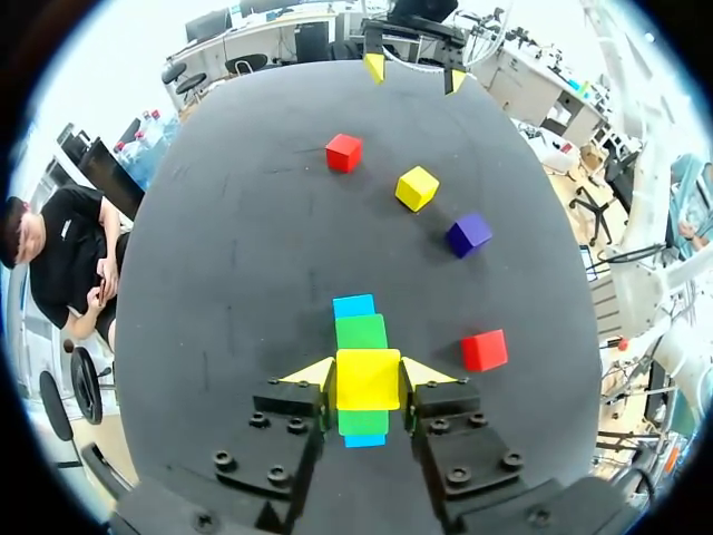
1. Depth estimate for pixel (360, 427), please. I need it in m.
0.122
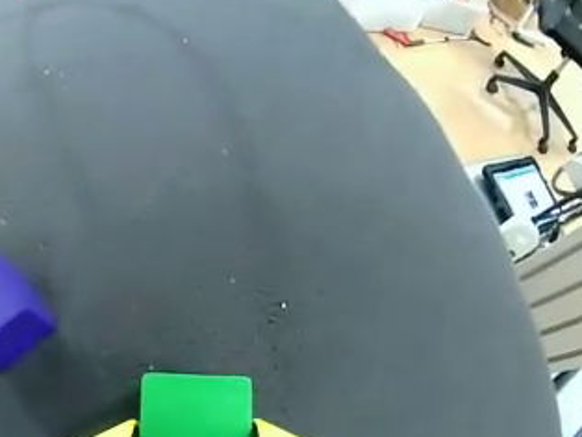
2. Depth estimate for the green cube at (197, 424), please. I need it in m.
0.092
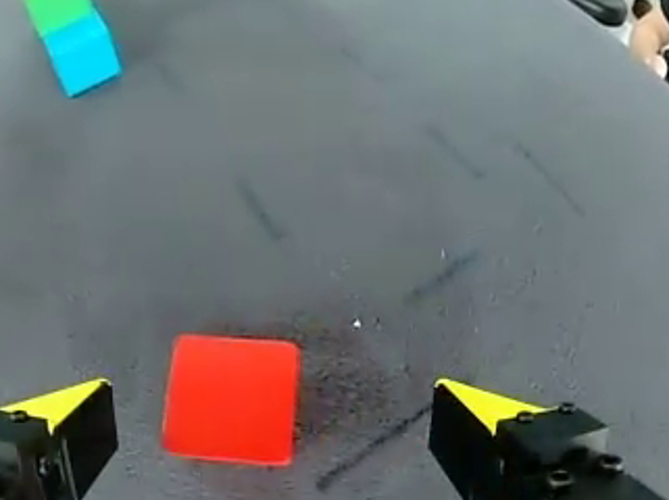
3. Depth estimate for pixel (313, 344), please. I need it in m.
0.133
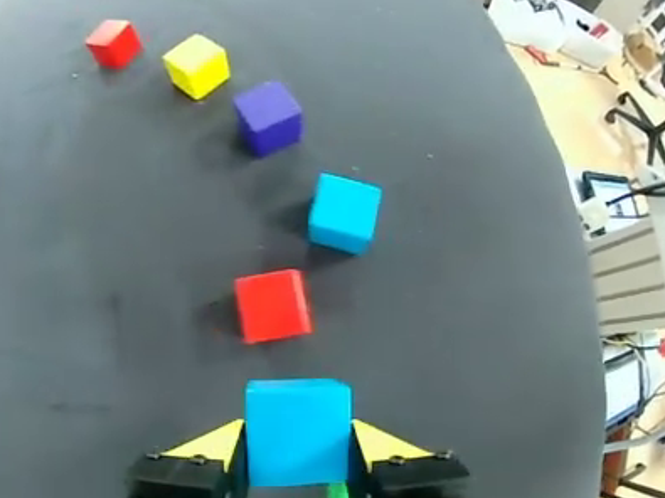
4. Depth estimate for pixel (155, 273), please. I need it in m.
0.188
